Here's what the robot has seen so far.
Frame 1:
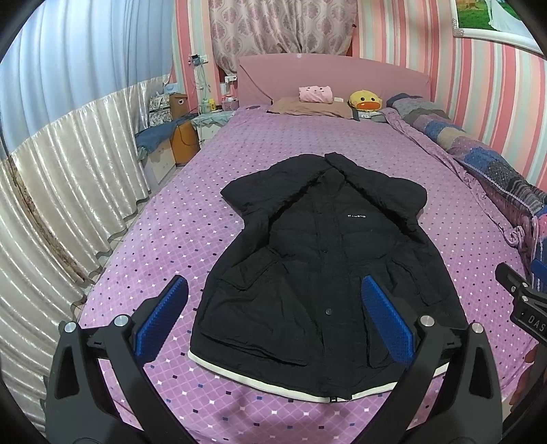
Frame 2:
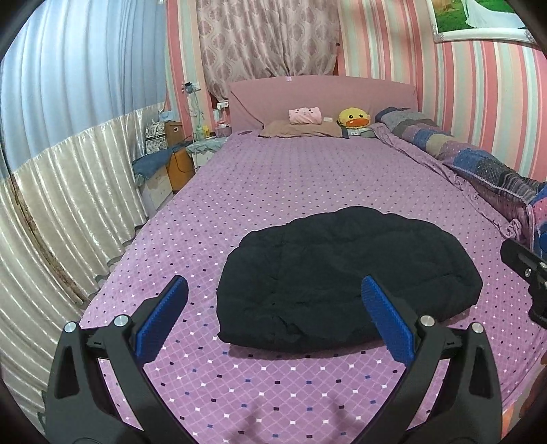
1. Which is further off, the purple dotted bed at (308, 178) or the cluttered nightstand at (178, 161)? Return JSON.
{"estimate": "cluttered nightstand"}
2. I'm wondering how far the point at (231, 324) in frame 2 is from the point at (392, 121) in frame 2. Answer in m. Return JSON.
{"estimate_m": 1.830}
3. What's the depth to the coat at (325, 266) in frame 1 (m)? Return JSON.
{"estimate_m": 0.429}
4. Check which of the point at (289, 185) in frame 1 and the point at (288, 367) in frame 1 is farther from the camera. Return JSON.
{"estimate": "point at (289, 185) in frame 1"}
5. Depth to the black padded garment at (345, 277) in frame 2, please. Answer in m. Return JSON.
{"estimate_m": 0.331}
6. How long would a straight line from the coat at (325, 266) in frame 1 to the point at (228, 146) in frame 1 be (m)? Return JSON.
{"estimate_m": 0.860}
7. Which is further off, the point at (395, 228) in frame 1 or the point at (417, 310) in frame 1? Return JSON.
{"estimate": "point at (395, 228) in frame 1"}
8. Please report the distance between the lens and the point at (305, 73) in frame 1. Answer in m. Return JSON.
{"estimate_m": 1.563}
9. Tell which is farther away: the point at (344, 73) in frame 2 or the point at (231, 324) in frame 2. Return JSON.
{"estimate": "point at (344, 73) in frame 2"}
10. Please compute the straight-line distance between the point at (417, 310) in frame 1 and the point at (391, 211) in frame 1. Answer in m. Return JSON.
{"estimate_m": 0.291}
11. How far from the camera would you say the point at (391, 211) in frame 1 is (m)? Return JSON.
{"estimate_m": 0.524}
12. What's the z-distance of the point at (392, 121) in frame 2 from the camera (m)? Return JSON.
{"estimate_m": 1.420}
